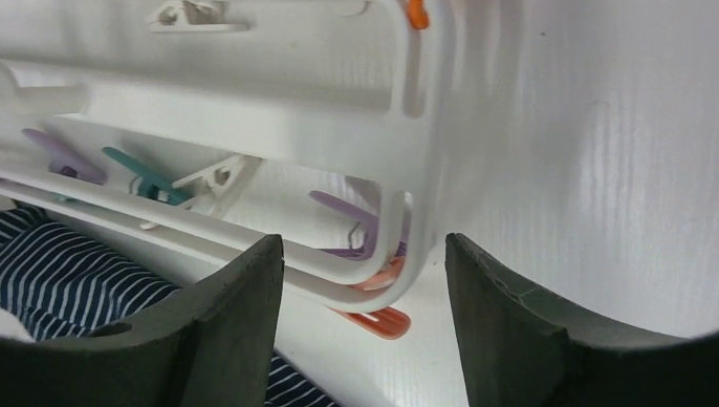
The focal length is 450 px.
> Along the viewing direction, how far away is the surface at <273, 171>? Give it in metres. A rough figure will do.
0.24 m
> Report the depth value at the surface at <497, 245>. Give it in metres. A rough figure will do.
0.20 m
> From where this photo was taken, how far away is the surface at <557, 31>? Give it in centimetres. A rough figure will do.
17 cm
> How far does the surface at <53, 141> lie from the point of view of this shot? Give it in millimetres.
296 mm
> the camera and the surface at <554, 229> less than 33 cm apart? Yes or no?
yes
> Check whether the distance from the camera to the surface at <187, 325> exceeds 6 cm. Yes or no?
yes
